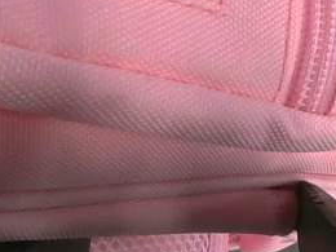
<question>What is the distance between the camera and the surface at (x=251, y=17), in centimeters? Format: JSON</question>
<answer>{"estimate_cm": 10.1}</answer>
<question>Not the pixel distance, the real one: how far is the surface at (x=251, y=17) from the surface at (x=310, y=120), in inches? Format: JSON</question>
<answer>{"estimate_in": 1.0}</answer>
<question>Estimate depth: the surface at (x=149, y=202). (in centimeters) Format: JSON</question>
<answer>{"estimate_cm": 11.0}</answer>
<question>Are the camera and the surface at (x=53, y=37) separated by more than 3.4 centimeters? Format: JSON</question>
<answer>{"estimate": true}</answer>
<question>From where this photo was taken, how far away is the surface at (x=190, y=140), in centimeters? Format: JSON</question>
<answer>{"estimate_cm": 10.0}</answer>
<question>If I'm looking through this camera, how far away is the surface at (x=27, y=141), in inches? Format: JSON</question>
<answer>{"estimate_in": 3.5}</answer>
